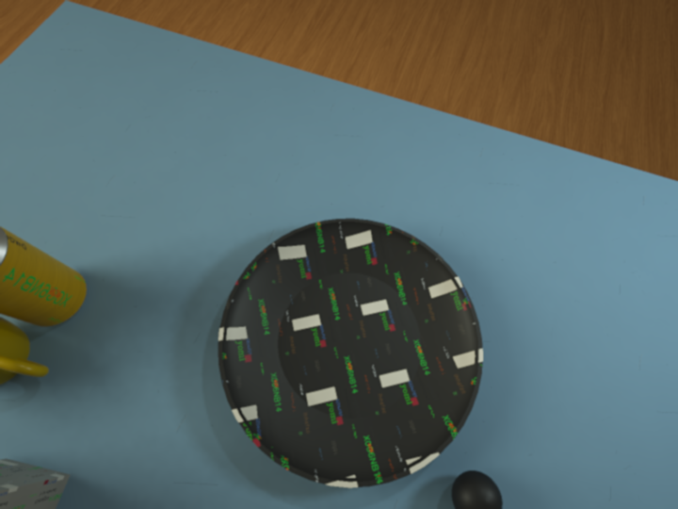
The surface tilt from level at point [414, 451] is 38 degrees.
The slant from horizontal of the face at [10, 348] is 85 degrees.
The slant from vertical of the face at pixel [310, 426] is 66 degrees.
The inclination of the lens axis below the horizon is 67 degrees.
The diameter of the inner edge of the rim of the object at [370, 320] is 10 in.
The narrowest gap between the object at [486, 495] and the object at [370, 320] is 1 in.
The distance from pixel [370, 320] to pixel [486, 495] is 7 in.
